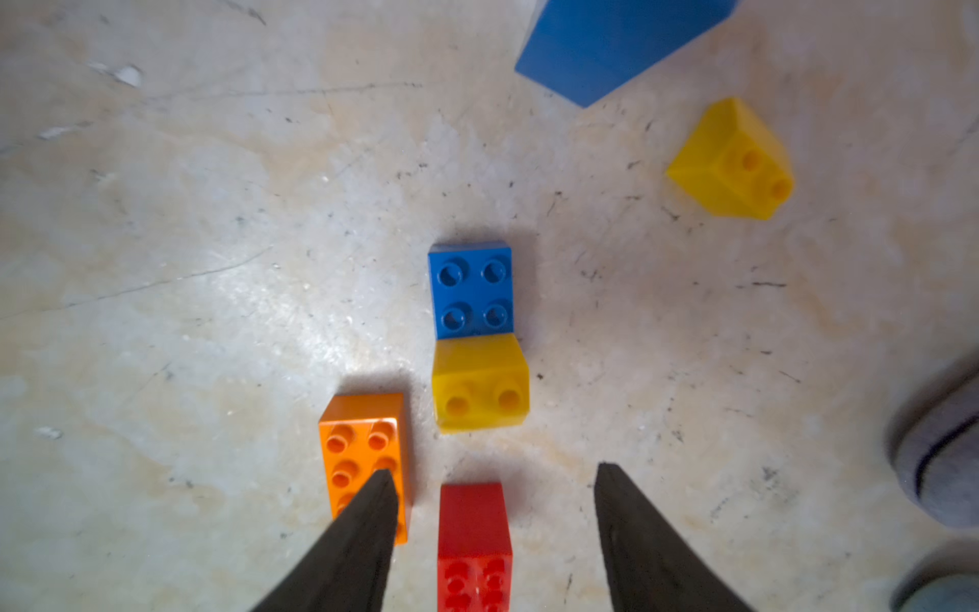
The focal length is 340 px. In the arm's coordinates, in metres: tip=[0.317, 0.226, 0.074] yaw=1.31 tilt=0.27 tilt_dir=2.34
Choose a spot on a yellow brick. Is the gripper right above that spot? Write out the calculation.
Yellow brick: at (481, 373)
Where the gripper would land: (474, 378)
Gap right in the image ≈ -0.001 m
Gap up in the image ≈ 0.024 m
Image right, in the arm's axes = (cos(yaw), sin(yaw)) = (cos(1.31), sin(1.31)) = (0.258, 0.966)
Image up, in the arm's axes = (-sin(yaw), cos(yaw)) = (-0.966, 0.258)
Move = gap right · image right + gap up · image up = -0.001 · (0.258, 0.966) + 0.024 · (-0.966, 0.258) = (-0.023, 0.005) m
Goal = tip + move = (0.317, 0.226) + (-0.023, 0.005) = (0.294, 0.231) m
Distance to move = √((-0.023)² + 0.005²) = 0.024 m
Lined up (within 0.02 m)? 0.024 ≥ 0.02, so no
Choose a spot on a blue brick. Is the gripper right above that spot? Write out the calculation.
Blue brick: at (470, 271)
Where the gripper would land: (474, 378)
Gap right in the image ≈ -0.002 m
Gap up in the image ≈ 0.051 m
Image right, in the arm's axes = (cos(yaw), sin(yaw)) = (cos(1.31), sin(1.31)) = (0.258, 0.966)
Image up, in the arm's axes = (-sin(yaw), cos(yaw)) = (-0.966, 0.258)
Move = gap right · image right + gap up · image up = -0.002 · (0.258, 0.966) + 0.051 · (-0.966, 0.258) = (-0.050, 0.011) m
Goal = tip + move = (0.317, 0.226) + (-0.050, 0.011) = (0.267, 0.237) m
Distance to move = √((-0.050)² + 0.011²) = 0.051 m
Lined up (within 0.02 m)? 0.051 ≥ 0.02, so no
